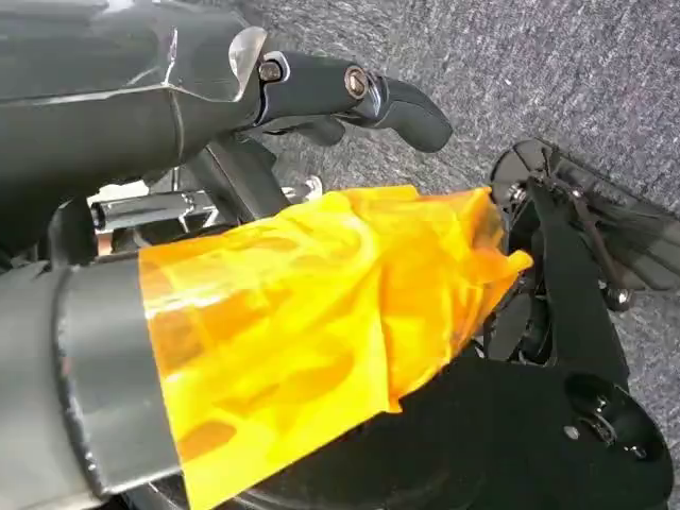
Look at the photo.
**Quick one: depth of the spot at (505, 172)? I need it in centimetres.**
60.3

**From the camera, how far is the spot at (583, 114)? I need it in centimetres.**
55.4

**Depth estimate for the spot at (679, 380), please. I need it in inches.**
21.7

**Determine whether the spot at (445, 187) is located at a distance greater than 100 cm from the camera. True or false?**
false

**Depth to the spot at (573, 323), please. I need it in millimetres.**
284

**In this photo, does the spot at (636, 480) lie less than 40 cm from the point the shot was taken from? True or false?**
true

